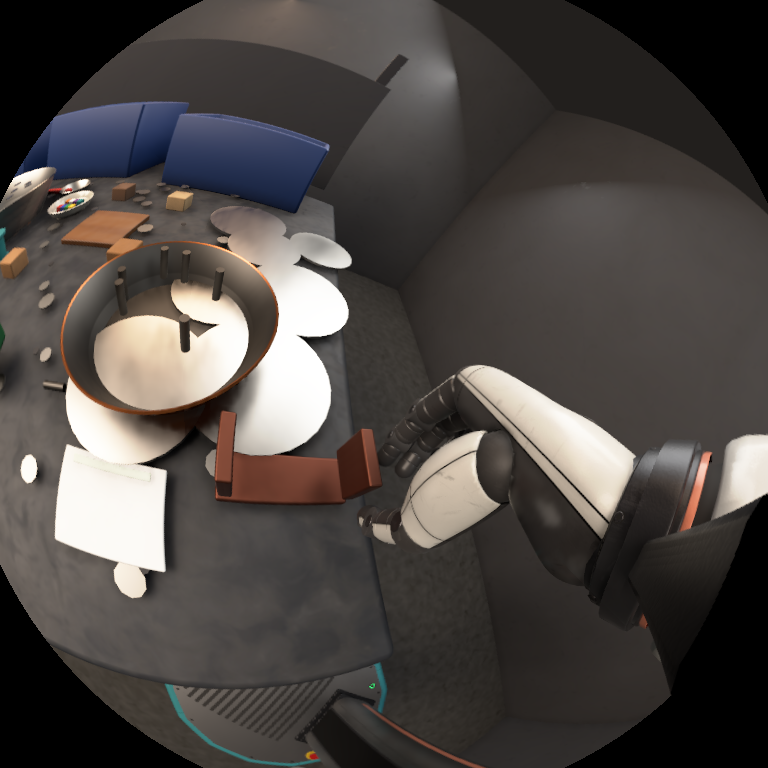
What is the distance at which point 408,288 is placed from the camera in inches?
86.72

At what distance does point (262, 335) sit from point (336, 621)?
30.8 cm

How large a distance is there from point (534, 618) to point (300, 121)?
2.439m

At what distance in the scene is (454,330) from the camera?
5.394ft

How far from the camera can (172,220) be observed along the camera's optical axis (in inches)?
12.38

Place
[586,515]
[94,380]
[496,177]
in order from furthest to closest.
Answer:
[496,177], [94,380], [586,515]

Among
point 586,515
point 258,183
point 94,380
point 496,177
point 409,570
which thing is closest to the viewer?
point 586,515

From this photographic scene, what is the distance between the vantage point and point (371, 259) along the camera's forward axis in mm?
2021

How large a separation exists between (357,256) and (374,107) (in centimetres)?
140.8

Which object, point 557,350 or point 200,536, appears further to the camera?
point 557,350

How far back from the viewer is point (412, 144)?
121.4 centimetres

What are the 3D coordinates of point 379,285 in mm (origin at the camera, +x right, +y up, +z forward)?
(-41, 898, 2215)

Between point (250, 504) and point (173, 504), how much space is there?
0.075 metres

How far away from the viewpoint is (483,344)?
4.662 feet

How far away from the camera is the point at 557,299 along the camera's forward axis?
1.032 meters

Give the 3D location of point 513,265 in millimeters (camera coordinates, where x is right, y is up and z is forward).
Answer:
(774, 708, 1279)

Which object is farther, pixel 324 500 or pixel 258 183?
pixel 258 183

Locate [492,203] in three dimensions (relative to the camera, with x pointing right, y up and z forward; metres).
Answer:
(0.800, 1.330, 1.438)

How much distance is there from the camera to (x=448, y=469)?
100 millimetres

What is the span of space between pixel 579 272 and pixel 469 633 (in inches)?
75.18

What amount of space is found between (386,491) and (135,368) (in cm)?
110.1

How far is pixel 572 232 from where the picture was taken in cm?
93.6

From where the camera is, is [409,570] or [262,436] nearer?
[262,436]
